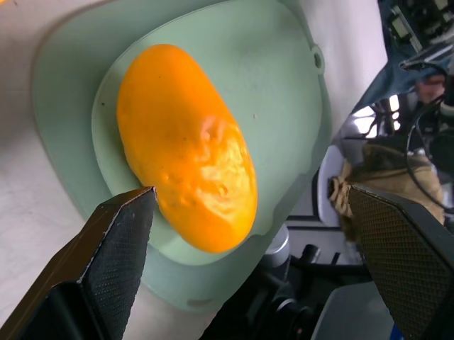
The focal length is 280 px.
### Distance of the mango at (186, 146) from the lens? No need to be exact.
5 inches

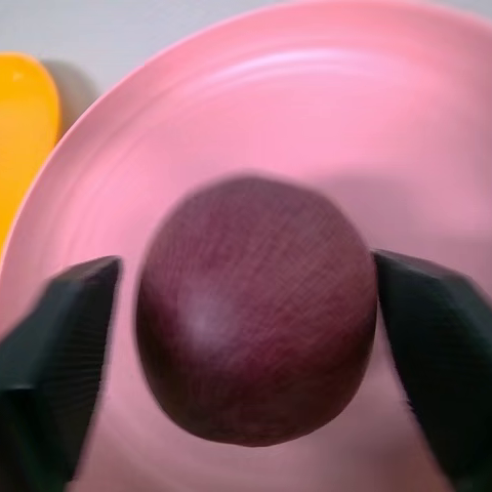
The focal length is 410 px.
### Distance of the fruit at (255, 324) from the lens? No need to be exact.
3 inches

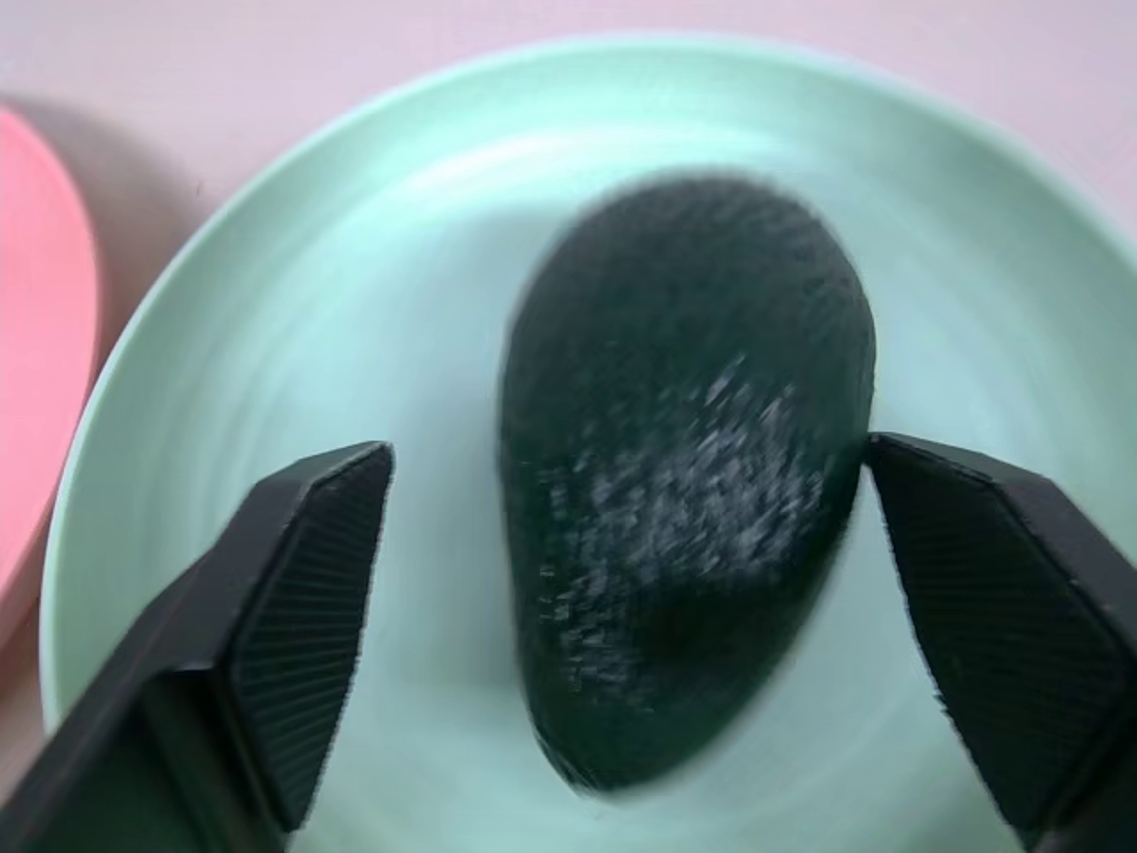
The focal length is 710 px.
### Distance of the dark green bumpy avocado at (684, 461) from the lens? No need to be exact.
3 inches

